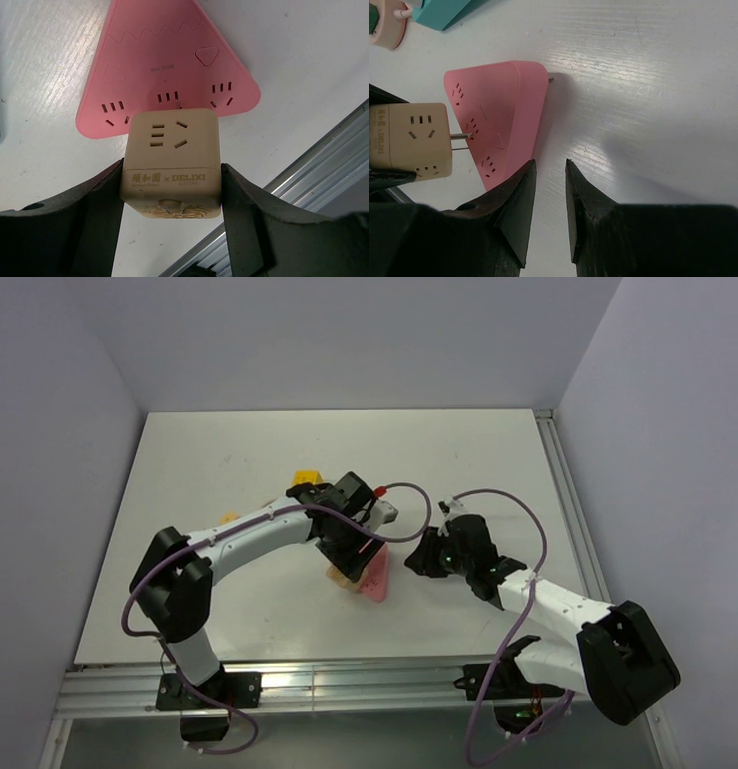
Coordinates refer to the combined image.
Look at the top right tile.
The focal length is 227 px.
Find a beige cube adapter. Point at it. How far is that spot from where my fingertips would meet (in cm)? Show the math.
Where the fingertips would meet: pixel (550, 165), depth ≈ 14.9 cm
Beige cube adapter: pixel (412, 138), depth ≈ 17.8 cm
Ahead = object depth − fingertip depth = 17.8 − 14.9 = 2.9 cm
Right of the fingertips ≈ -11.1 cm
Down from the fingertips ≈ -1.7 cm
Distance = √(ahead² + right² + down²) = √(2.9² + (-11.1)² + (-1.7)²) = 11.6 cm
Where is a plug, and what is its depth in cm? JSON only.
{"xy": [424, 135], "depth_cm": 18.3}
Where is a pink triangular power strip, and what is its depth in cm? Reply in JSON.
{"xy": [499, 115], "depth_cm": 19.5}
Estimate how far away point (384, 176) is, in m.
0.161
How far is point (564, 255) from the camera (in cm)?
21.7
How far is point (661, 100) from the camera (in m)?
0.162
